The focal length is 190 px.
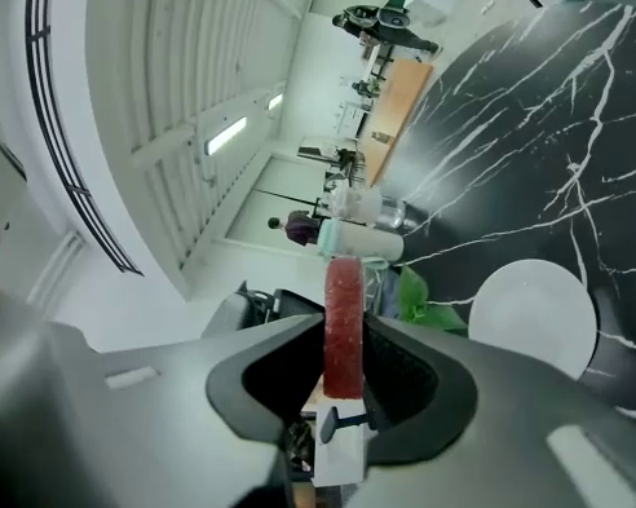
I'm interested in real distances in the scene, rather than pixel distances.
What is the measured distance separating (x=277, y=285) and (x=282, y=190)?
2952 mm

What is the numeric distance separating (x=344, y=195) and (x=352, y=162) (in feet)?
16.565

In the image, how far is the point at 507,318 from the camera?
0.561 feet

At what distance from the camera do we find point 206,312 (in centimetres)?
303.9

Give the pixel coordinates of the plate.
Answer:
(534, 314)

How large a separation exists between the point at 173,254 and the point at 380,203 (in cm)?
336.6

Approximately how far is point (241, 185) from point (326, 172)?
294.3 cm

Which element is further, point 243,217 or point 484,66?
point 243,217

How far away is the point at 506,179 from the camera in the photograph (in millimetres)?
184

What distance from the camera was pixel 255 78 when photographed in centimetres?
325.6

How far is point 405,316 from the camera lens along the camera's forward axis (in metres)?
0.350

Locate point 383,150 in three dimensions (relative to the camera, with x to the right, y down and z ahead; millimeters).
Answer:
(532, -862, 1423)

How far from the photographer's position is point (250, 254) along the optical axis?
387.6 cm

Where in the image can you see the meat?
(341,296)

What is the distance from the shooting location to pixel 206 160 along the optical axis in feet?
9.676

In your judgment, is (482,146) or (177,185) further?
(177,185)

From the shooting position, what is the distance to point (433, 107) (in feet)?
1.176

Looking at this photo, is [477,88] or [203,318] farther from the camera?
[203,318]

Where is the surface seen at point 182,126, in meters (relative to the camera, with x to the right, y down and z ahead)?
(-1.752, -1.498, 1.929)
